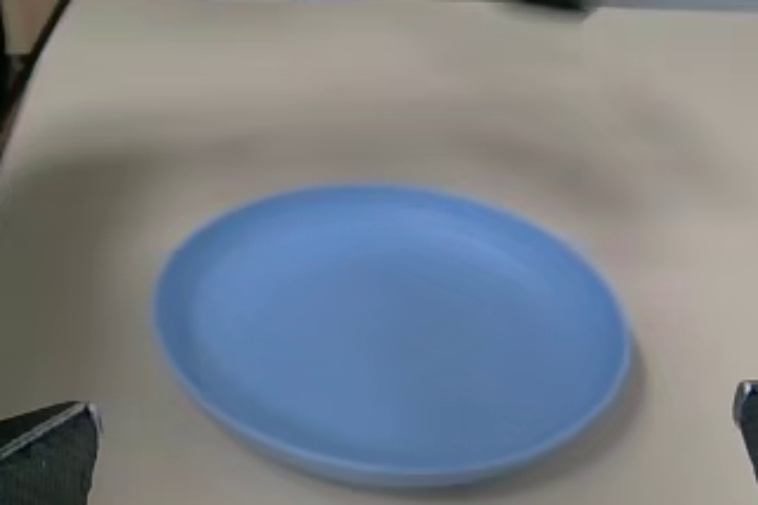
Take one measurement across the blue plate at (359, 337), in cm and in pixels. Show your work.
Real size ~ 18.3 cm
Edges: (157, 337), (629, 337)
Size in the image = 629 - 157 = 472 px
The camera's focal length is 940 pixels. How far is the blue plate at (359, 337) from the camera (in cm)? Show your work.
Distance = focal length * real size / size in the image = 940 * 18.3 / 472 = 36.4 cm
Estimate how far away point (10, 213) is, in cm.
45.3
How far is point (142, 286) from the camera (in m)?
0.41
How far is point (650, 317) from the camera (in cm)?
41.6
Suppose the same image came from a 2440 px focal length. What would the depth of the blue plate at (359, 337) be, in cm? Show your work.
Distance = focal length * real size / size in the image = 2440 * 18.3 / 472 = 94.6 cm
